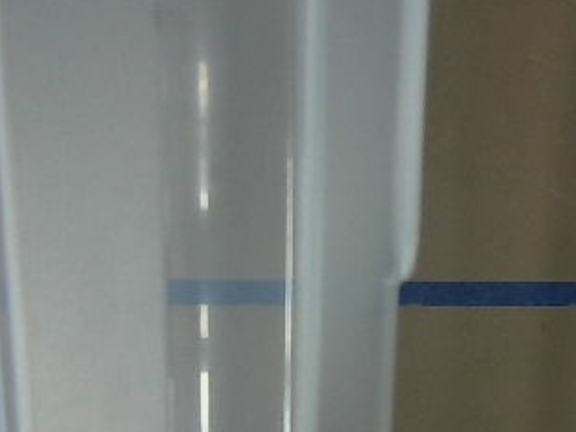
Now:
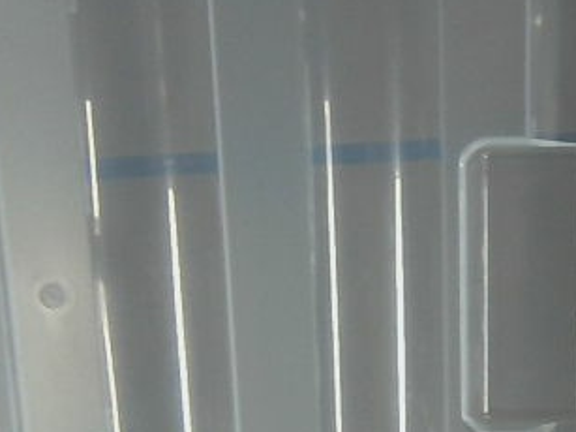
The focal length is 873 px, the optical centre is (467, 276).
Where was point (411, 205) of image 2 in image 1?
[223, 359]
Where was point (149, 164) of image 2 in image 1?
out of view
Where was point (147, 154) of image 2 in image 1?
out of view
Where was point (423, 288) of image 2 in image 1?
out of view
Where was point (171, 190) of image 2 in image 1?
out of view
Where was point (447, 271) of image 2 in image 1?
out of view
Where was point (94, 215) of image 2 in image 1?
out of view
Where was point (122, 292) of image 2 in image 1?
out of view
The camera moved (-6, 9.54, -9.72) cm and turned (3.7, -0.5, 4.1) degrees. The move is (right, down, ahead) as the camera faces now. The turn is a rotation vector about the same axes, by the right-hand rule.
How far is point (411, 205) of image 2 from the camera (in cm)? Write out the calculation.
Match in image 1: (223, 359)
Lens distortion: small
With the camera's turn undone = (223, 359) rotated by (-3.7, 0.5, -4.1) degrees = (238, 433)
Disparity in y = 433 - 205 = 228 px
Pixels from centre = 433 - 276 = 157 px
Depth = (focal length × move down - pixels from centre × move ahead) / disparity = (873 × 9.54 - 157 × (-9.72)) / 228 = (8328.42 - (-1526.04)) / 228 = 9854.46 / 228 = 43.2 cm
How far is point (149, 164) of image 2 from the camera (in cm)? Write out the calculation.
Match in image 1: out of view, so can't triangulate
Depth by eye ≈ 41.7 cm
